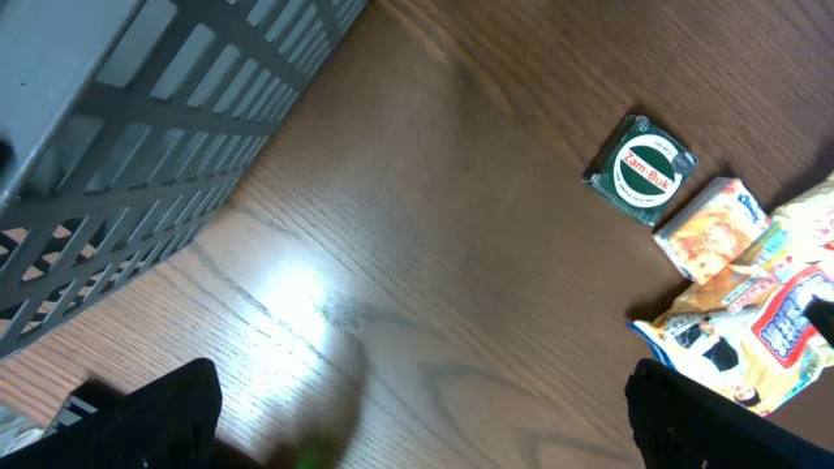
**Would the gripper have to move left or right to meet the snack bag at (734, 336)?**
Aligning the TCP with the snack bag at (734, 336) requires a shift to the right.

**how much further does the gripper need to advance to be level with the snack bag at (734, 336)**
The along-axis distance from the fingertips to the snack bag at (734, 336) works out to 18.7 cm.

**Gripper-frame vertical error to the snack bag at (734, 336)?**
The TCP, moving up or down in the gripper's frame to center on the snack bag at (734, 336), needs to go 14.1 cm down.

